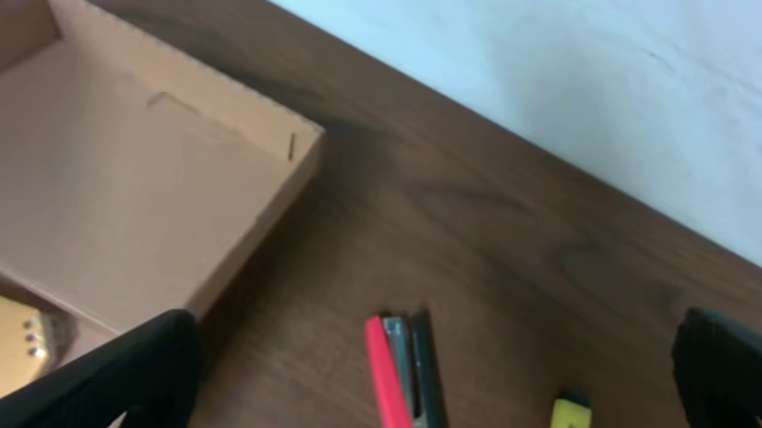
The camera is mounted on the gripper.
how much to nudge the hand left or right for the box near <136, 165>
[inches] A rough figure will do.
left by 7 in
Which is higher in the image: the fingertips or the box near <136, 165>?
the box near <136, 165>
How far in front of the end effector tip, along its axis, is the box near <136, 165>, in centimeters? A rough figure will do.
18 cm
